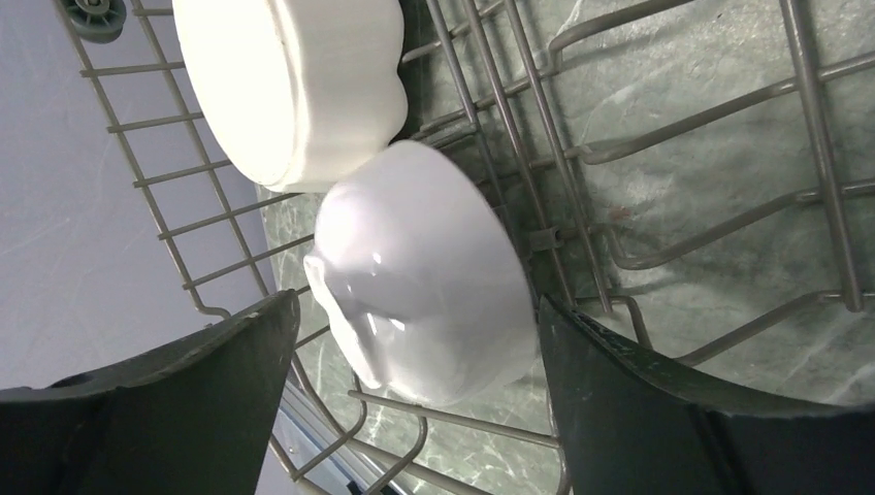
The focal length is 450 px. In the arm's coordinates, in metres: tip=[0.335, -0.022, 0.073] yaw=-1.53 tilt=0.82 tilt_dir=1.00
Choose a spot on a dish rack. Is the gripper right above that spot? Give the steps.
Dish rack: pixel (454, 128)
Where the gripper would land: (418, 302)
Offset right in the image ≈ -0.035 m (measured in the arm's xy plane; from this camera angle, the point appears right of the landing spot)
Offset up in the image ≈ 0.043 m
Image right, in the arm's axes = (cos(yaw), sin(yaw)) = (cos(-1.53), sin(-1.53)) = (0.041, -0.999)
Image up, in the arm's axes = (-sin(yaw), cos(yaw)) = (0.999, 0.041)
Move = offset right × image right + offset up × image up = -0.035 × (0.041, -0.999) + 0.043 × (0.999, 0.041) = (0.042, 0.037) m
Target = tip + move = (0.335, -0.022) + (0.042, 0.037) = (0.377, 0.015) m
Length of the move = √(0.042² + 0.037²) = 0.056 m
Lined up (within 0.02 m)? 0.056 ≥ 0.02, so no
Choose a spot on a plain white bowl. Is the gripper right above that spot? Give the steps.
Plain white bowl: pixel (290, 59)
Where the gripper would land: (418, 302)
Offset right in the image ≈ -0.067 m
Offset up in the image ≈ 0.072 m
Image right, in the arm's axes = (cos(yaw), sin(yaw)) = (cos(-1.53), sin(-1.53)) = (0.041, -0.999)
Image up, in the arm's axes = (-sin(yaw), cos(yaw)) = (0.999, 0.041)
Move = offset right × image right + offset up × image up = -0.067 × (0.041, -0.999) + 0.072 × (0.999, 0.041) = (0.069, 0.070) m
Target = tip + move = (0.335, -0.022) + (0.069, 0.070) = (0.404, 0.048) m
Length of the move = √(0.069² + 0.070²) = 0.098 m
Lined up (within 0.02 m)? 0.098 ≥ 0.02, so no
